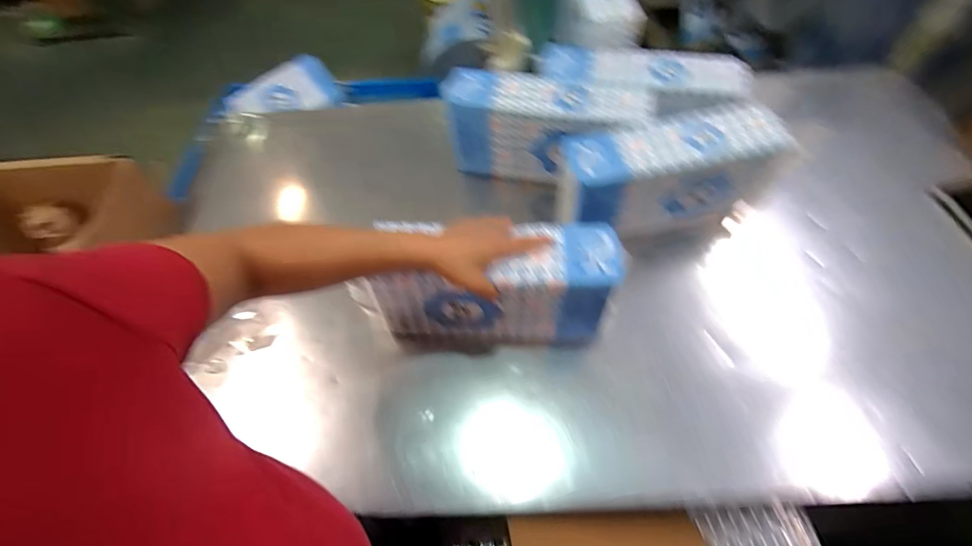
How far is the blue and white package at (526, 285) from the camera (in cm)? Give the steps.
Edge pixels: (366, 283), (620, 283)
True size ≈ 35.4 cm
Size in pixels = 620 - 366 = 254 px
Focal length ≈ 420 px
Depth = focal length × true size / size in pixels = 420 × 35.4 / 254 = 58.5 cm
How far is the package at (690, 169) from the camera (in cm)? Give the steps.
Edge pixels: (556, 198), (798, 145)
True size ≈ 39.6 cm
Size in pixels = √((798 - 556)² + (198 - 145)²) = 248 px
Depth = focal length × true size / size in pixels = 420 × 39.6 / 248 = 67.1 cm
